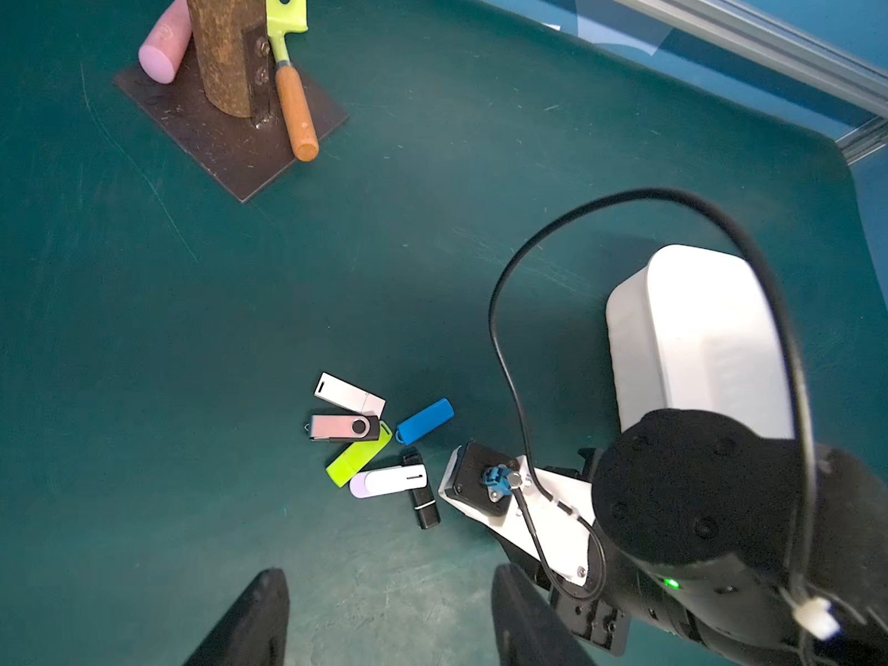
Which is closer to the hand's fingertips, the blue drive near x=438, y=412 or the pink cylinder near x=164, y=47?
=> The blue drive.
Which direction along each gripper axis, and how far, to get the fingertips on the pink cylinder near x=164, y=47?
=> Left by 17.8 cm; up by 15.2 cm; forward by 29.4 cm.
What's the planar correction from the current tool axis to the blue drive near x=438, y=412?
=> Right by 3.7 cm; down by 9.9 cm.
